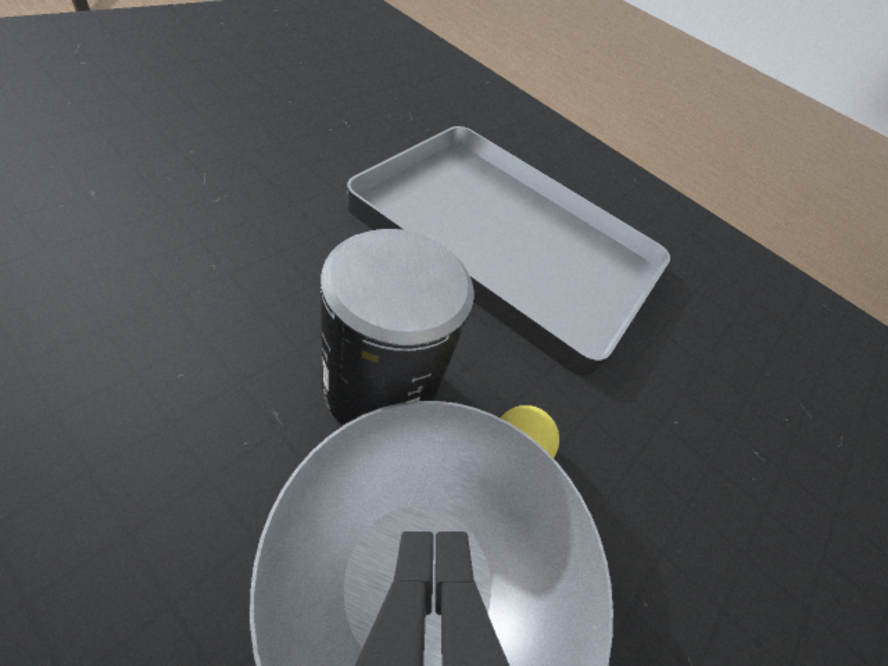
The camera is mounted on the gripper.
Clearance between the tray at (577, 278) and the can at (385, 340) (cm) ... 7.5
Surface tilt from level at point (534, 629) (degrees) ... 52
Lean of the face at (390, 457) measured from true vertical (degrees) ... 35
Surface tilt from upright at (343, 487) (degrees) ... 36
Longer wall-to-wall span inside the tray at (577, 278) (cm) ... 25.8
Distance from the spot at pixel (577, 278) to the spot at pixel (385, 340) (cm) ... 26.4
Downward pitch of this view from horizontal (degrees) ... 52
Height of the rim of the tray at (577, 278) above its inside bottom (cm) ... 2.0
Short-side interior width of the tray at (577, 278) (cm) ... 17.7
